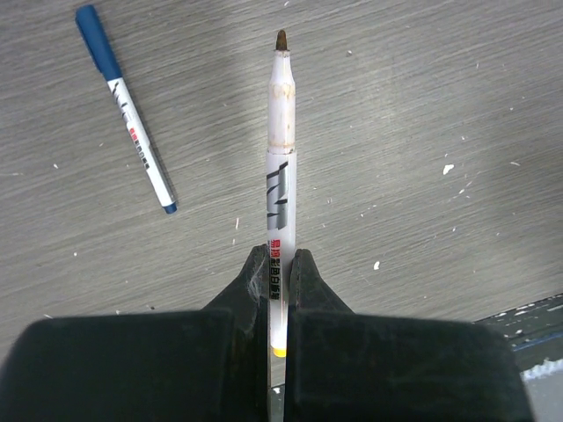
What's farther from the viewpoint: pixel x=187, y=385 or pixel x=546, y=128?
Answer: pixel x=546, y=128
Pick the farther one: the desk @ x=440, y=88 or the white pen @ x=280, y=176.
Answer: desk
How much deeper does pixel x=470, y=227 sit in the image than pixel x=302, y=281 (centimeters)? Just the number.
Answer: 21.8
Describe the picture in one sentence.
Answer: A black gripper holds an uncapped white marker with a dark tip and a yellow end over a grey wood-grain surface, with a blue-capped white marker lying to the left.
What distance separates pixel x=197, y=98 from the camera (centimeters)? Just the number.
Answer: 24.0
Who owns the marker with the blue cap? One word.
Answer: Unknown
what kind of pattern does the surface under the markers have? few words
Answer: Grey wood grain
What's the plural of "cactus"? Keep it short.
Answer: Cacti or cactuses
